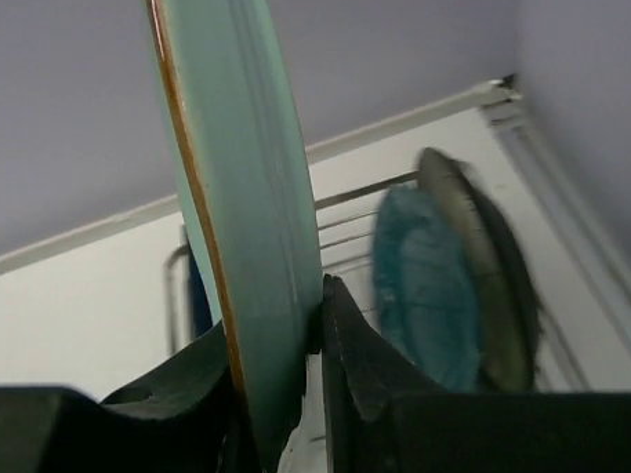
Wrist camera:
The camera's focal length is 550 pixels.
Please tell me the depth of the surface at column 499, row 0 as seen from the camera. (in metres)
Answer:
About 0.599 m.
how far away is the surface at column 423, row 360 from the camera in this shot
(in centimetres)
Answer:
44.1 cm from the camera.
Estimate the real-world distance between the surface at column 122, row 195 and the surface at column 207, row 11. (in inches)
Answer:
It comes to 26.0 in.
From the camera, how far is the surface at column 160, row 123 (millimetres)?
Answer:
Looks like 626 mm.
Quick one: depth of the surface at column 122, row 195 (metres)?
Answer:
I'd estimate 0.704 m.
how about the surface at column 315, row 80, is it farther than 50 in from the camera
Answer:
nope
